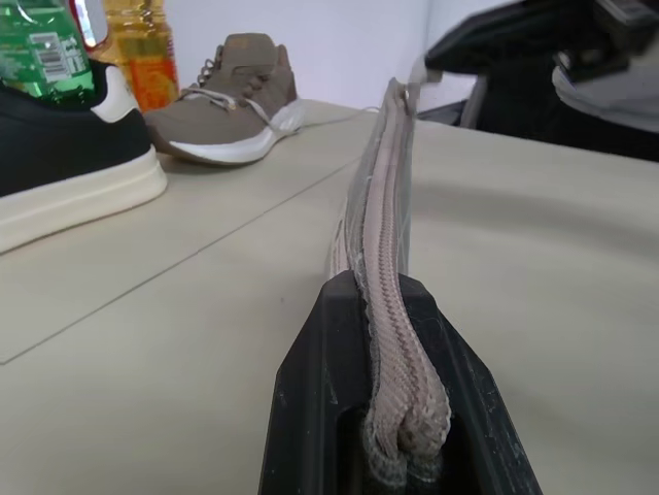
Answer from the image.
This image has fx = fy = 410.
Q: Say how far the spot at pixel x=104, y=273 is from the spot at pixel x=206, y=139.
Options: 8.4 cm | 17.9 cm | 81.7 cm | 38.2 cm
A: 17.9 cm
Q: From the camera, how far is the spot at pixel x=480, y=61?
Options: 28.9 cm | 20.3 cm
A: 20.3 cm
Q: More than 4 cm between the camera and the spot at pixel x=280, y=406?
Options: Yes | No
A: Yes
